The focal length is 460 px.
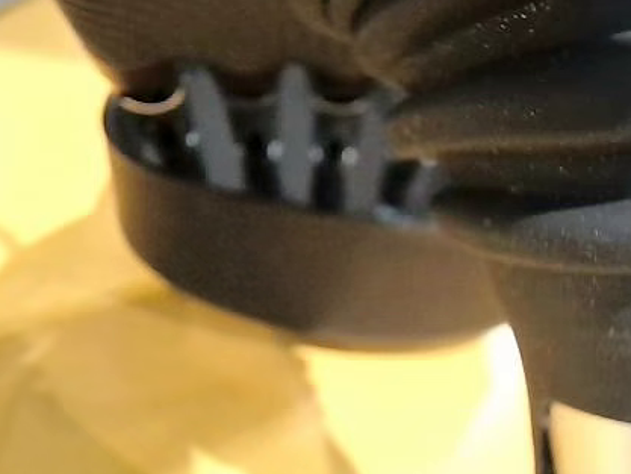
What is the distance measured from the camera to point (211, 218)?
10.9 cm

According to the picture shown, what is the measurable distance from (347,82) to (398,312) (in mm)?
56

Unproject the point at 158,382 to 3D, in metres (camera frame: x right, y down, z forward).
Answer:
(-0.039, 0.036, 0.107)

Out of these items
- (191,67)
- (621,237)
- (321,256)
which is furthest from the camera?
(321,256)

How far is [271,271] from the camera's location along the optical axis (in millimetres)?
110

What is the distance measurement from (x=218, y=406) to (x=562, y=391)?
7.4cm

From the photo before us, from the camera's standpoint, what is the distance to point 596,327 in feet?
0.205

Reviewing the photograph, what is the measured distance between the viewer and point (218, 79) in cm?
9.0

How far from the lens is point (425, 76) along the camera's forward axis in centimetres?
6.7

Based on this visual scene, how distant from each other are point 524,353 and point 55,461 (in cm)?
13.5

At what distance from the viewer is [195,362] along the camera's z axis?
11.2 centimetres

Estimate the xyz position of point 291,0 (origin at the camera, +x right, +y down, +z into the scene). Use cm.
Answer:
(-0.4, -3.6, 7.7)

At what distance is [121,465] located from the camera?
96mm

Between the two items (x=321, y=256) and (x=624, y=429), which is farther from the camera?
(x=321, y=256)

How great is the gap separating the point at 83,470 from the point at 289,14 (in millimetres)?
104

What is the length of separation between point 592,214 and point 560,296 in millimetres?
12

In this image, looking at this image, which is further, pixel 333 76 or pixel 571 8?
pixel 333 76

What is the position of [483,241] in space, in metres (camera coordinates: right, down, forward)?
(0.023, 0.001, 0.065)

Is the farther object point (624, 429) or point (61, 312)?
point (61, 312)

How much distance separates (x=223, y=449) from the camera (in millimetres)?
102

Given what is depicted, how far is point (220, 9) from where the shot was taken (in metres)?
0.085

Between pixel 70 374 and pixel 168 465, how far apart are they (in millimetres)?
33

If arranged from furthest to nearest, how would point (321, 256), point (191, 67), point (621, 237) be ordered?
point (321, 256), point (191, 67), point (621, 237)
